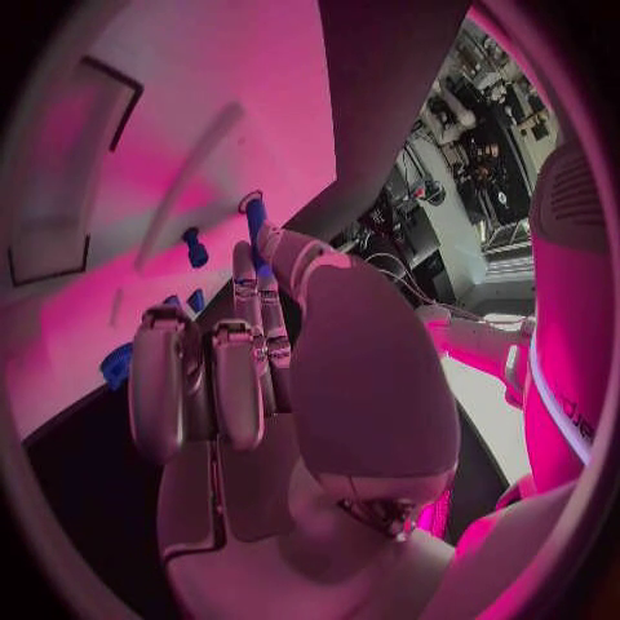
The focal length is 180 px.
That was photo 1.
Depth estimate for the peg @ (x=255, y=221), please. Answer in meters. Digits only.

0.116

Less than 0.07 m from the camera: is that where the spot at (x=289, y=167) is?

No

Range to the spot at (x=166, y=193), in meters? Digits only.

0.065

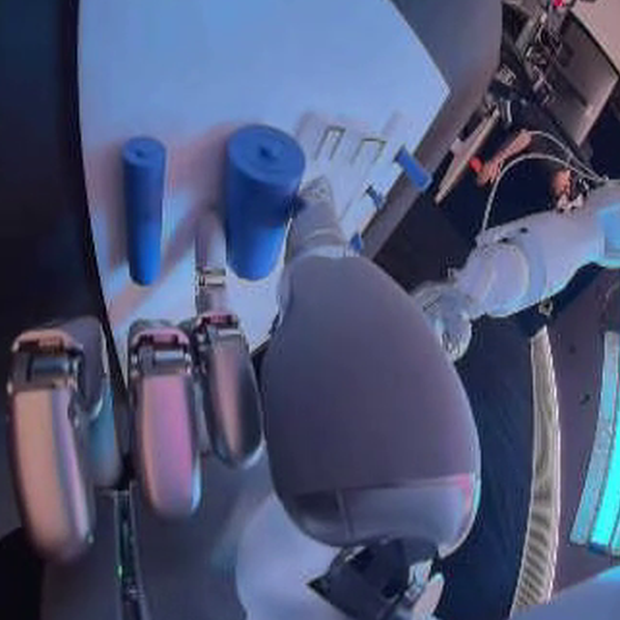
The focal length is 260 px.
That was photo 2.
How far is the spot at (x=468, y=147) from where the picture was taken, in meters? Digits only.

1.343

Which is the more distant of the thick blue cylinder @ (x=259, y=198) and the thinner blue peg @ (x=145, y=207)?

thick blue cylinder

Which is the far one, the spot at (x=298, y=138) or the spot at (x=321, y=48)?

spot at (x=298, y=138)

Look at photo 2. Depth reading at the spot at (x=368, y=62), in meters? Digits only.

0.128

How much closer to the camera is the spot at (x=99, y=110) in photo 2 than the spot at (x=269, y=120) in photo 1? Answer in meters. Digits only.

0.025

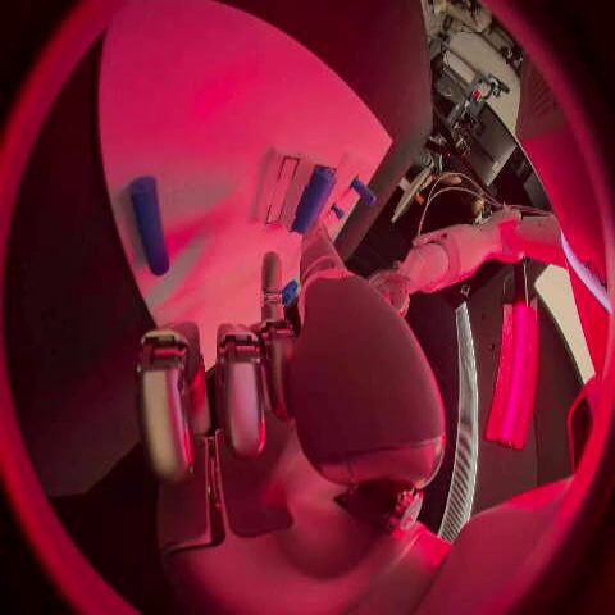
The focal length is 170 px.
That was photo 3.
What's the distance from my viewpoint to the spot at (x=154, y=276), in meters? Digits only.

0.099

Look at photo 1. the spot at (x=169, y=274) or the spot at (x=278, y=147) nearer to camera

spot at (x=278, y=147)

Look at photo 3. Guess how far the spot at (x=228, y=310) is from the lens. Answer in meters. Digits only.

0.225

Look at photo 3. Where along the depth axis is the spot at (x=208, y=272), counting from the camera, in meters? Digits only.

0.147

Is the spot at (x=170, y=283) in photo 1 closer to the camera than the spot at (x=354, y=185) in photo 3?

Yes

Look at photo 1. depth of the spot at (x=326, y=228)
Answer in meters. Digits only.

0.395

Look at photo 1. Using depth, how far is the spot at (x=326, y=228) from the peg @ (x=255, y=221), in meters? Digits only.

0.309

